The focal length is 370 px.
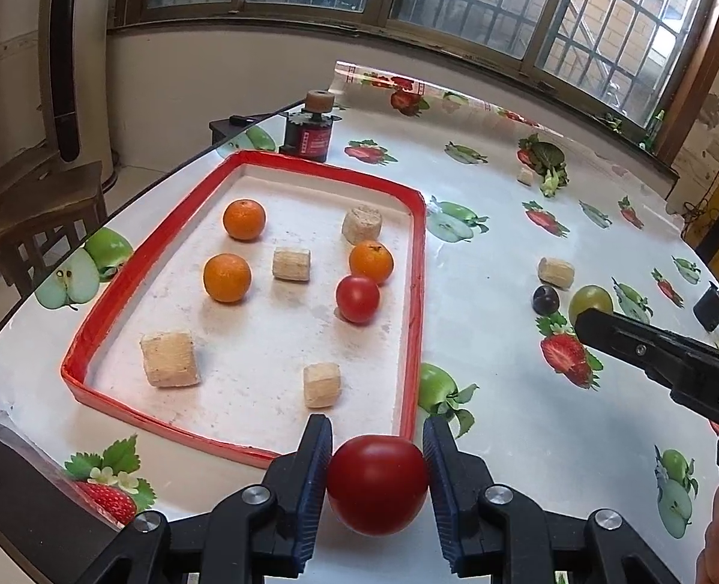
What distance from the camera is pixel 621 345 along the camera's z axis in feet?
0.458

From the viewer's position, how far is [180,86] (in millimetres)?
1442

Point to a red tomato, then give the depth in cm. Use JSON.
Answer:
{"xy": [377, 485], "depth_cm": 9.6}

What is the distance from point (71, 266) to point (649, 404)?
52.6 cm

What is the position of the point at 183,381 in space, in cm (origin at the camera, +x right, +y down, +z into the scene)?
(-10.1, 4.9, 19.1)

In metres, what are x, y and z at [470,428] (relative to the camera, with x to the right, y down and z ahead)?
(0.072, 0.088, 0.221)

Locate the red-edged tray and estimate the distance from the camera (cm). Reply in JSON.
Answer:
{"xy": [417, 320], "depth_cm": 24.5}

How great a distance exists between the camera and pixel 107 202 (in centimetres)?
155.1

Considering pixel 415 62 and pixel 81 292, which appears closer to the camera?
pixel 81 292

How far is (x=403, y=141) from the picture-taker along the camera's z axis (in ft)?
1.865

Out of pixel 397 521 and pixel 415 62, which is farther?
pixel 415 62

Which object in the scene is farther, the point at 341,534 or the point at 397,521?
the point at 341,534

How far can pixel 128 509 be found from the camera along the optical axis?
0.133 metres

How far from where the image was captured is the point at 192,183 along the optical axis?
332 mm

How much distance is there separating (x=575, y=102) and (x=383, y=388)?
1517 mm

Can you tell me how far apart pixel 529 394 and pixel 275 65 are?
1.569 m

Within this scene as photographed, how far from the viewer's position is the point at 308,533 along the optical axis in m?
0.072

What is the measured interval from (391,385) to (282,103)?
5.021ft

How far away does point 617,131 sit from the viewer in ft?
3.579
